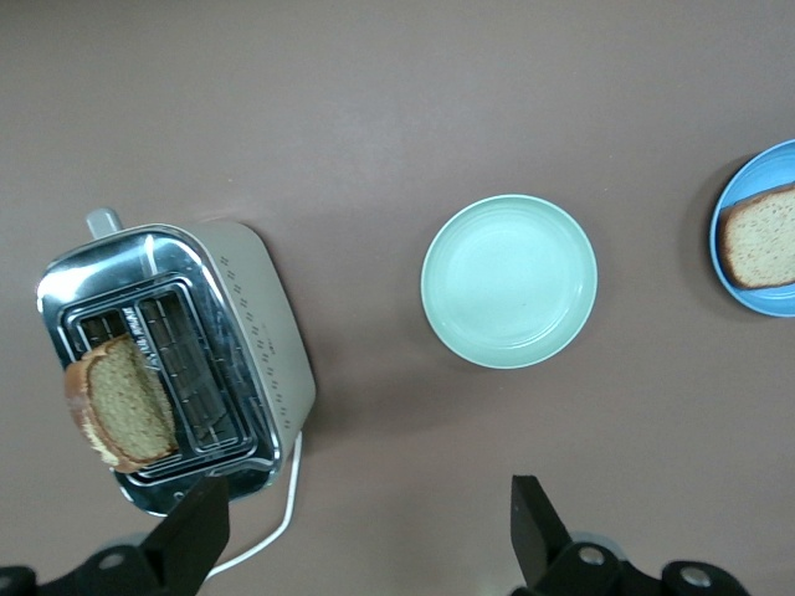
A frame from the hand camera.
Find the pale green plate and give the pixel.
(509, 281)
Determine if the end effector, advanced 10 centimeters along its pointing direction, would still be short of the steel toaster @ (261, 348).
Yes.
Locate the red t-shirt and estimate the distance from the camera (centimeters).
Not visible.
